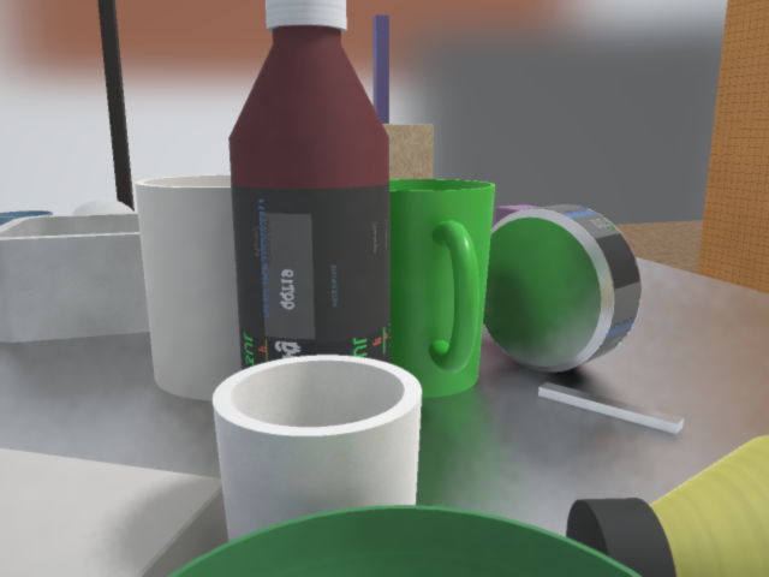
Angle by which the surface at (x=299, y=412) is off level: 88°
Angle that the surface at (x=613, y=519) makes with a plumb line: 78°
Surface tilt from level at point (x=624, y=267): 68°
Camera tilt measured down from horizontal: 13°
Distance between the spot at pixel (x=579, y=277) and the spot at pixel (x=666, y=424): 8 centimetres
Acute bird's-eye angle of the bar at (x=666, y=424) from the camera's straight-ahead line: 49°
